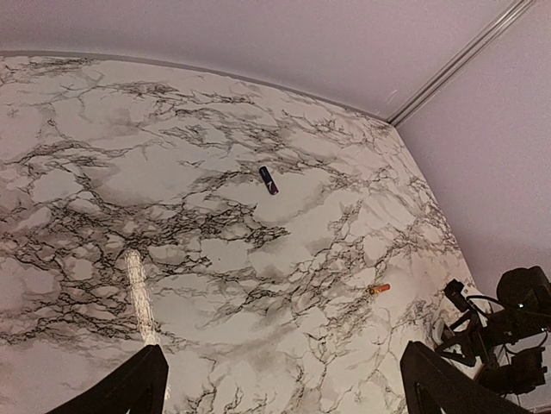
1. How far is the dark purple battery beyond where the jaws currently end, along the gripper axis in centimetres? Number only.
31.7
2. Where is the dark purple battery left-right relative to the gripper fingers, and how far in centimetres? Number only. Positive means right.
-1.4
